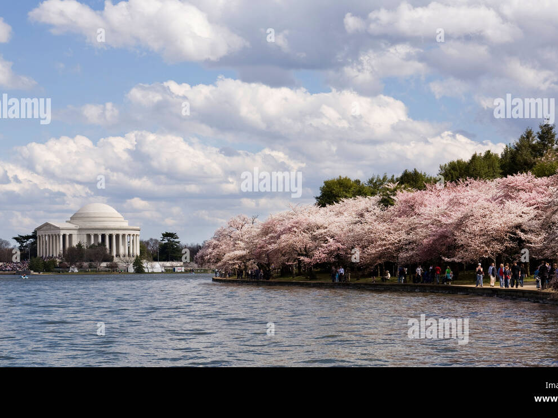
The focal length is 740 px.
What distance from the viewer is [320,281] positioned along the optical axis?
70.5 m

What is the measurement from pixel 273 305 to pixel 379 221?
30413 millimetres

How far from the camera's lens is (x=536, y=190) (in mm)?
57773

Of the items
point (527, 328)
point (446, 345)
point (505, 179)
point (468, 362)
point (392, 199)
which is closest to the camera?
point (468, 362)

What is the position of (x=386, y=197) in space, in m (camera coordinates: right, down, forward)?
(11.40, -1.22, 78.31)

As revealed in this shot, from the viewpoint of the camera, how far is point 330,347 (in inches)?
844

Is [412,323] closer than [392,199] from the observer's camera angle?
Yes

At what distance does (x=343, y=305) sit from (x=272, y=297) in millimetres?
12150

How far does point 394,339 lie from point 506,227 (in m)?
30.9

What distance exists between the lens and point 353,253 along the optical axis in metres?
66.3

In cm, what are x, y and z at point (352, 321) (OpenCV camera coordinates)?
(289, 442, 2917)

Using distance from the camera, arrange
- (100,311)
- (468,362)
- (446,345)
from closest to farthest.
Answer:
(468,362) → (446,345) → (100,311)

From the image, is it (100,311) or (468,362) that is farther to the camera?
(100,311)

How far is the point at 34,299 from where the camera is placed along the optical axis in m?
55.5

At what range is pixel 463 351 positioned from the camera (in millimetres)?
19614

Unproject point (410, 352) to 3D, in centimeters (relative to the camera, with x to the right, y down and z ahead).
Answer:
(347, 379, 1954)

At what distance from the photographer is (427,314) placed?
30.8 metres

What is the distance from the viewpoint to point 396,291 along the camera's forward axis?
52745 millimetres

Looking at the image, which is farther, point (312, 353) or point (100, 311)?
point (100, 311)

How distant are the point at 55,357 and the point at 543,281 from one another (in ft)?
95.3

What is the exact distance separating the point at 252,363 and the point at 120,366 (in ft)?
10.8

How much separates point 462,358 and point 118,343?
36.0 ft

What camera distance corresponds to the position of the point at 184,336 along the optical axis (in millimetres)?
25374
